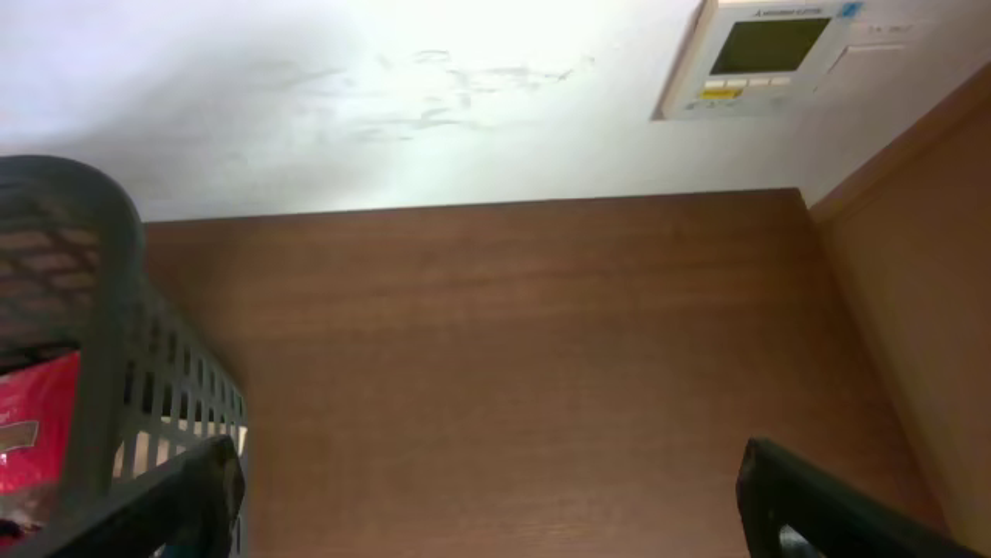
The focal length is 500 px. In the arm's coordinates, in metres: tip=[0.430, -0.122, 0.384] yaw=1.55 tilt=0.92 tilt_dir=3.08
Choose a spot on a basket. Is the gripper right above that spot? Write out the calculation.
Basket: pixel (160, 400)
Spot straight below the gripper: (469, 527)
Error right in the picture ≈ -0.178 m
Error up in the picture ≈ 0.057 m
Picture right, in the arm's axes = (cos(yaw), sin(yaw)) = (cos(1.55), sin(1.55)) = (0.021, 1.000)
Picture up, in the arm's axes = (-sin(yaw), cos(yaw)) = (-1.000, 0.021)
Move = error right × picture right + error up × picture up = -0.178 × (0.021, 1.000) + 0.057 × (-1.000, 0.021) = (-0.061, -0.177) m
Goal = tip + move = (0.430, -0.122) + (-0.061, -0.177) = (0.369, -0.299) m
Length of the move = √((-0.061)² + (-0.177)²) = 0.187 m
Lined up (within 0.02 m)? 0.187 ≥ 0.02, so no
